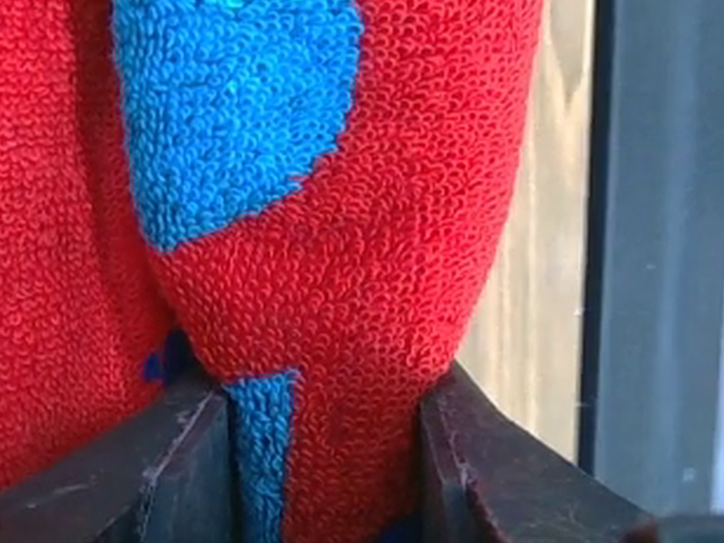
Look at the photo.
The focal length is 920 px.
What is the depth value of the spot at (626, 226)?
Seen from the camera, the spot at (626, 226) lies at a depth of 11.4 inches.

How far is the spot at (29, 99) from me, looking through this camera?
The depth of the spot at (29, 99) is 4.3 inches.

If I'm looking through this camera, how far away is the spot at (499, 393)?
The z-distance from the camera to the spot at (499, 393) is 9.2 inches.

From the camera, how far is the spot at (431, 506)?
From the viewpoint of this photo, the spot at (431, 506) is 4.0 inches away.

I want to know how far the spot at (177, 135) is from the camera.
The distance between the lens and the spot at (177, 135) is 4.2 inches.

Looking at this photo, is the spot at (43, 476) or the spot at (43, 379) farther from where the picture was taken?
Looking at the spot at (43, 476) and the spot at (43, 379), the one further back is the spot at (43, 379).

